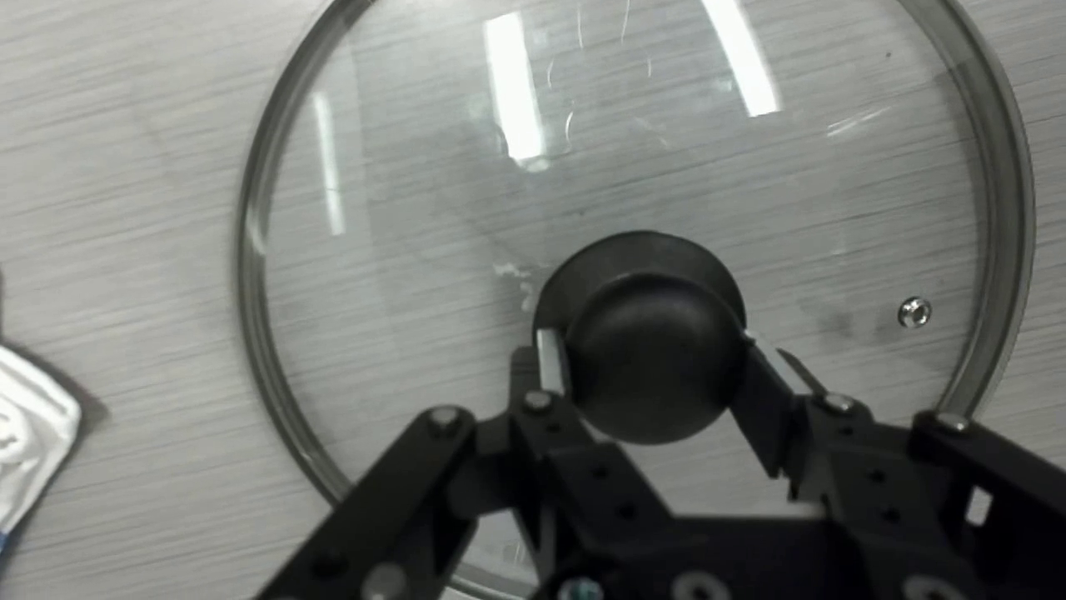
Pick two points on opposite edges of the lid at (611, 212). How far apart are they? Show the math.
Physical size ≈ 24.9 cm
Opposite edges: (238, 264), (1027, 156)
Apparent size = √((1027 - 238)² + (264 - 156)²) = 796 px
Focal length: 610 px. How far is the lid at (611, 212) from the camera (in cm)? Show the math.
Depth = focal length × physical size / apparent size = 610 × 24.9 / 796 = 19.1 cm
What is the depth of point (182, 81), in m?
0.188
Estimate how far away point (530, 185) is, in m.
0.195
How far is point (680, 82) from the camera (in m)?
0.185
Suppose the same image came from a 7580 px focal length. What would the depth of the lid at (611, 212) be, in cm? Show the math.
Depth = focal length × physical size / apparent size = 7580 × 24.9 / 796 = 237.1 cm
